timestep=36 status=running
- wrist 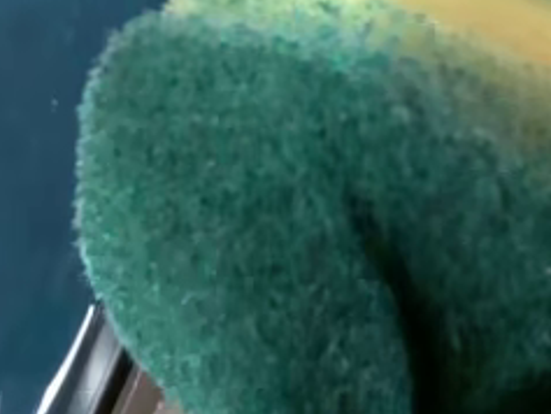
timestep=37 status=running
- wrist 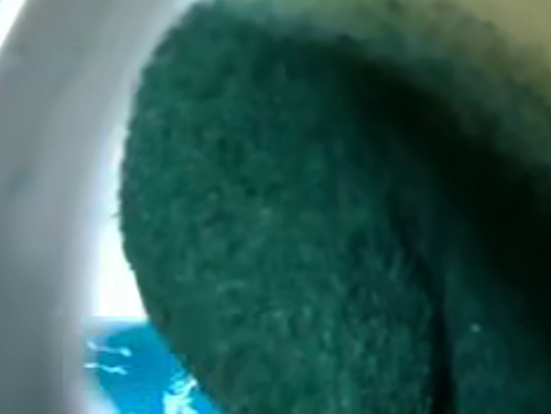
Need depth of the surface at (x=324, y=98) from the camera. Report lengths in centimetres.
Somewhere near 7.2 centimetres.

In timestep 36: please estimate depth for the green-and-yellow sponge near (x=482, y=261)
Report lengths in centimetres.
Roughly 6.4 centimetres.

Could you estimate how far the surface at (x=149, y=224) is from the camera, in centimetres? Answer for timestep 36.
I'd estimate 7.9 centimetres.

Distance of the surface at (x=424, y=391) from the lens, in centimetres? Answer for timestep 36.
Approximately 7.0 centimetres.

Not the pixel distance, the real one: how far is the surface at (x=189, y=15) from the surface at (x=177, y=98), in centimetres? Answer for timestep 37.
About 0.9 centimetres.

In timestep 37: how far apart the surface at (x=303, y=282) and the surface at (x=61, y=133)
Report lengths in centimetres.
My estimate is 3.4 centimetres.

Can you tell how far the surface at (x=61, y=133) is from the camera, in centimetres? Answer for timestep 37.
Estimated at 9.1 centimetres.

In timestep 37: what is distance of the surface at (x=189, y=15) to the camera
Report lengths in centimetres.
The surface at (x=189, y=15) sits about 8.2 centimetres away.

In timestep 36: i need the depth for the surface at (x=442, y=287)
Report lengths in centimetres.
About 6.7 centimetres from the camera.

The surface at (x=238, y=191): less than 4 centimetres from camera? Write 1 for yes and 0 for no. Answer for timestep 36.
0

